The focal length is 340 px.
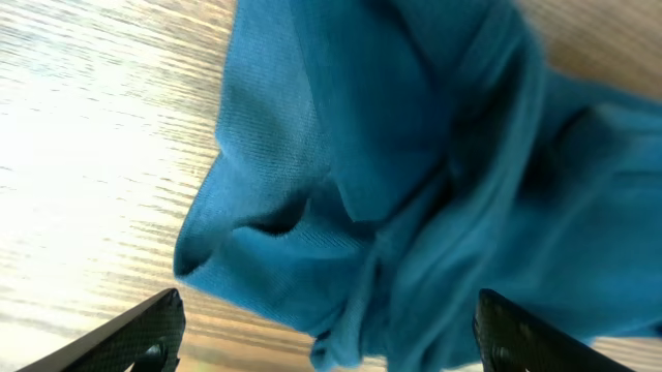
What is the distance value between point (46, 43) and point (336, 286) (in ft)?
0.52

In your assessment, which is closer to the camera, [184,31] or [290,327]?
[184,31]

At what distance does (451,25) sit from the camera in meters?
0.12

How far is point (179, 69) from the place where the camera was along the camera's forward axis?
121mm

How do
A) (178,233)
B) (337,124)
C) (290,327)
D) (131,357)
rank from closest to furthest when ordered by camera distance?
(131,357) < (337,124) < (178,233) < (290,327)

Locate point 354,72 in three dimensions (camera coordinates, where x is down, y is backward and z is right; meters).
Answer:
(-0.043, -0.127, 0.009)

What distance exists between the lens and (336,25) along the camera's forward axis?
0.387 feet

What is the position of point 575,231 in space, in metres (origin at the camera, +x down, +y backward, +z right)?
(0.024, -0.177, 0.130)

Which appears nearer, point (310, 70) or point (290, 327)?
point (310, 70)

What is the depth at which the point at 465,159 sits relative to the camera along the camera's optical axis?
0.15 m

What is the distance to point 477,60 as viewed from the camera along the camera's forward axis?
12.9cm

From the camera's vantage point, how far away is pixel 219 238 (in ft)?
0.52

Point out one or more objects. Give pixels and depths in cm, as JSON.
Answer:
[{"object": "shirt", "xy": [415, 177], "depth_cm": 15.3}]

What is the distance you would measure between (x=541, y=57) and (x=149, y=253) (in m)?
0.20

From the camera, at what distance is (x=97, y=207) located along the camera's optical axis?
0.479 ft

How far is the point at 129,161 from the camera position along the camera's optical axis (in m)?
0.14

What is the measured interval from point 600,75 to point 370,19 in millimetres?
108

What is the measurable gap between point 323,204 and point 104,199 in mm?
95
